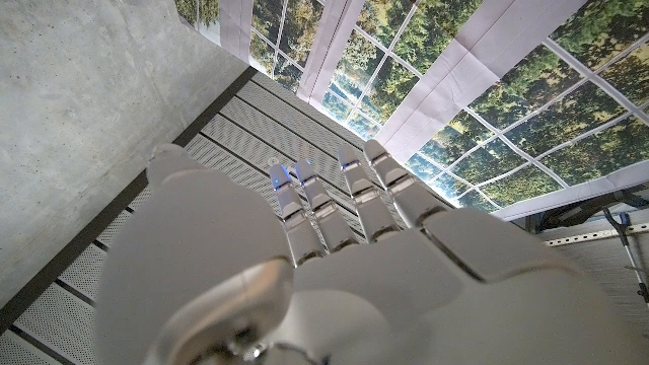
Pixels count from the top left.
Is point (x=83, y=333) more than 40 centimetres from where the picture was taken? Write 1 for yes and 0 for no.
1
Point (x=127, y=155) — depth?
121.1 centimetres.
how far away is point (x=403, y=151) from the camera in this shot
83.8 centimetres.
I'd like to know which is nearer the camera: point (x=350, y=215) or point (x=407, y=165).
Point (x=407, y=165).
